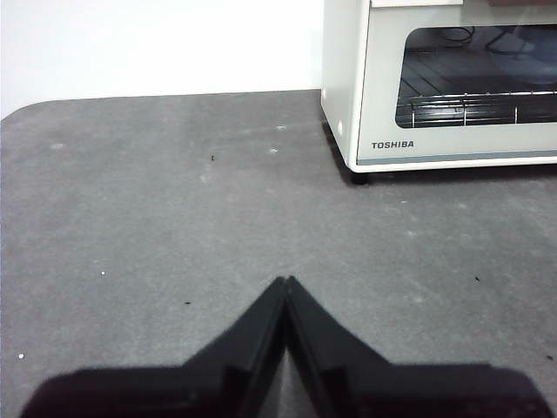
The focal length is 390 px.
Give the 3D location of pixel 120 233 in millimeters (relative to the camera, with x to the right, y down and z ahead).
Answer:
(-148, 22, 358)

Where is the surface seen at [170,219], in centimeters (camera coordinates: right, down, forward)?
(-10.9, 1.0, 37.4)

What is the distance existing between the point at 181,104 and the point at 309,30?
0.247 metres

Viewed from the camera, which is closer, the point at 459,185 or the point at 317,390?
the point at 317,390

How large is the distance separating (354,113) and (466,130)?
0.111 meters

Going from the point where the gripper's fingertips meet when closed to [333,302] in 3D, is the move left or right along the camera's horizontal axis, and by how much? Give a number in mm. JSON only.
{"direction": "right", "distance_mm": 34}

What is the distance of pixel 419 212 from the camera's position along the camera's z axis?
0.379 meters

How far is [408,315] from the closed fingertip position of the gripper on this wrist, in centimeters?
17.7

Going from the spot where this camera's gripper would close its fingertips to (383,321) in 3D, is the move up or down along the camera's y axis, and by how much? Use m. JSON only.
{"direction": "down", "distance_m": 0.047}

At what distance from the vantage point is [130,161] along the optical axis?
481 mm

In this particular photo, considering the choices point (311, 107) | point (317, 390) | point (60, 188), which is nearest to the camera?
point (317, 390)

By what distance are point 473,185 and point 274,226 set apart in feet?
0.716

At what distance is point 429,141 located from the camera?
0.384 meters

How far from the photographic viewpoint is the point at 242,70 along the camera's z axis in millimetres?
688

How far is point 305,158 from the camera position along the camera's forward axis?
480 millimetres

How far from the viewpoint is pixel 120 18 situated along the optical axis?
62.9 cm

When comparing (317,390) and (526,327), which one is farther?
(526,327)

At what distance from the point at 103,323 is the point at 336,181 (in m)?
0.264

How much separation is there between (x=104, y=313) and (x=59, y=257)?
0.086m

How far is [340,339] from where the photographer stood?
88 mm

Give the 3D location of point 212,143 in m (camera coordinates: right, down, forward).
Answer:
(-0.096, -0.088, 0.522)

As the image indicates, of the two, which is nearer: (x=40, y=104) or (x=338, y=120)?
(x=338, y=120)

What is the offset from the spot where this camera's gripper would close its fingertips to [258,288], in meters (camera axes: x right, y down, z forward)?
(-0.021, 0.030, 0.174)

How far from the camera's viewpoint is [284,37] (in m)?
0.667

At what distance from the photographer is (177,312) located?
0.279m

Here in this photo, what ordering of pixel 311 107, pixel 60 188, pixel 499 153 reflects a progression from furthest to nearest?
pixel 311 107 → pixel 60 188 → pixel 499 153

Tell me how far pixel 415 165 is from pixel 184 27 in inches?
18.11
